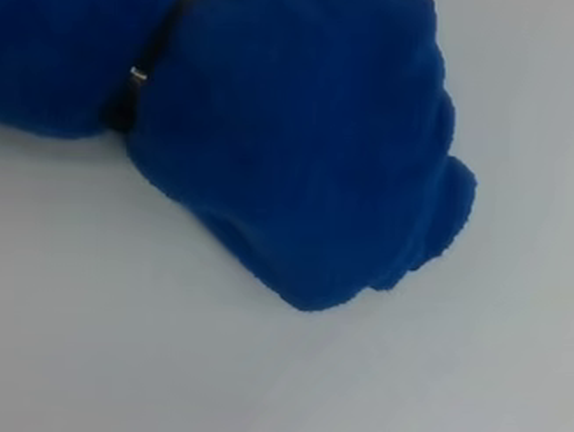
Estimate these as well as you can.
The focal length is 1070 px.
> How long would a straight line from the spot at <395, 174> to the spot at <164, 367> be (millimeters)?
Straight line: 88 mm.
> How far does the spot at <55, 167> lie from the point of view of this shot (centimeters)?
Close to 28.8 cm.
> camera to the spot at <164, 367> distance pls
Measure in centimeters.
Close to 29.4 cm.
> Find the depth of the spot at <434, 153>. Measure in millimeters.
Its depth is about 260 mm.
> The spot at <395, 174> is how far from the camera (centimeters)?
About 25.4 cm from the camera.
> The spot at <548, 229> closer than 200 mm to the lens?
Nope.
